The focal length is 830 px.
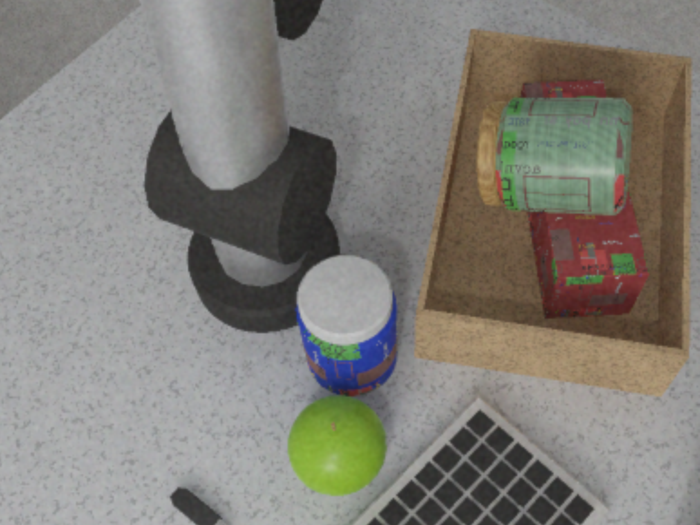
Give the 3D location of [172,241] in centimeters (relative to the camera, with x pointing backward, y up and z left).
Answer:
(-74.5, 1.8, 15.5)

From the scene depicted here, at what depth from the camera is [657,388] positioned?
63.0cm

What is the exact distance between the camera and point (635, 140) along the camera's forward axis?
2.543ft

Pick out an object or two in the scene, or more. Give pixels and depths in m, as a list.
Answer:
- jar [348,324]: 0.574 m

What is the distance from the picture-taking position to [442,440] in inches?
24.39

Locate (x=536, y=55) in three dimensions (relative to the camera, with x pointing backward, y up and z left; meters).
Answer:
(-0.762, 0.191, -0.172)

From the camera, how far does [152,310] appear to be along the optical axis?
70.9 cm

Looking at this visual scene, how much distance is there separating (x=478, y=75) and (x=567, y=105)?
199 millimetres

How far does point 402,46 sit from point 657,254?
33.7cm

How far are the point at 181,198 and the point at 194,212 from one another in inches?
0.52

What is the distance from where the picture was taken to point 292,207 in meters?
0.576

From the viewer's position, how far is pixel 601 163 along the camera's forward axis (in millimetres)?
592

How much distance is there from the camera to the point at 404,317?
0.692m

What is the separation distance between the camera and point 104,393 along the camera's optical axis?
0.672m
